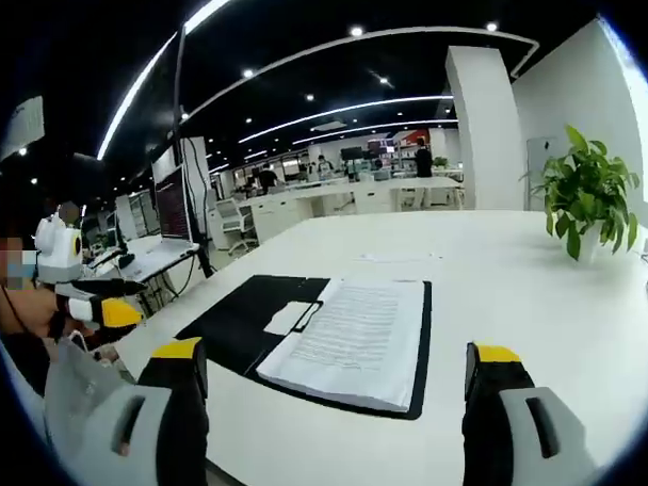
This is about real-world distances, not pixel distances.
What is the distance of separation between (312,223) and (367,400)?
1.041 meters

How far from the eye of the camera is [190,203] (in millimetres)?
581

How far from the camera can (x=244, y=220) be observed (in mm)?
3244

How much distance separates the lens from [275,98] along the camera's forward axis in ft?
12.847

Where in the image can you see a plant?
(589, 195)

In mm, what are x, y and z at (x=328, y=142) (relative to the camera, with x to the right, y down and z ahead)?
(117, -2808, 5838)

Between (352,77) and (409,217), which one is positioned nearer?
(409,217)

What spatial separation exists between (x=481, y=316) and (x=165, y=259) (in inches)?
30.65

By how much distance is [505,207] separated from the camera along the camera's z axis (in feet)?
6.795

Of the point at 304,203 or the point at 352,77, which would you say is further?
the point at 352,77

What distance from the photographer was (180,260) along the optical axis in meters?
0.548

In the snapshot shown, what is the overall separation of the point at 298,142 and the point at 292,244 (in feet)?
18.422

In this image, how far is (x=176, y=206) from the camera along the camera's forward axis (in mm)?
592

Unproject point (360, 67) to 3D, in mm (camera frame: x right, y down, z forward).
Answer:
(611, -3103, 3049)

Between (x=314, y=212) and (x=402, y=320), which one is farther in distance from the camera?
(x=314, y=212)

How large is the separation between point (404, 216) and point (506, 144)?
2210 mm

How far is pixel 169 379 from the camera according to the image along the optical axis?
63 mm

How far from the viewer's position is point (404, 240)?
0.715 m
